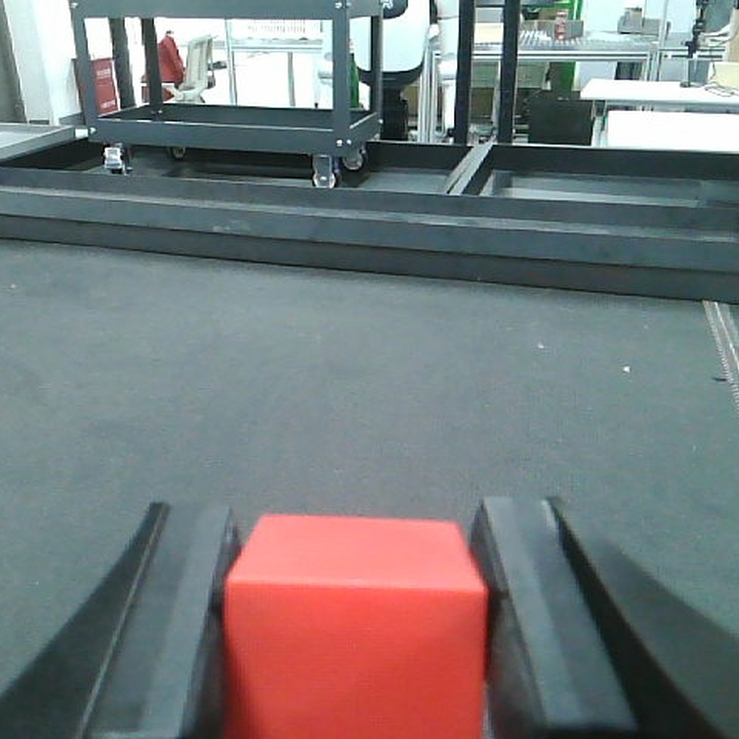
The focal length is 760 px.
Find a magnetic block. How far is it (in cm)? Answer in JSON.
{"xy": [354, 616], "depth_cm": 9.4}
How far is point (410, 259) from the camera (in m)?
1.041
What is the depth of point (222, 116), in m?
2.041
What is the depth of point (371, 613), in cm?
9.3
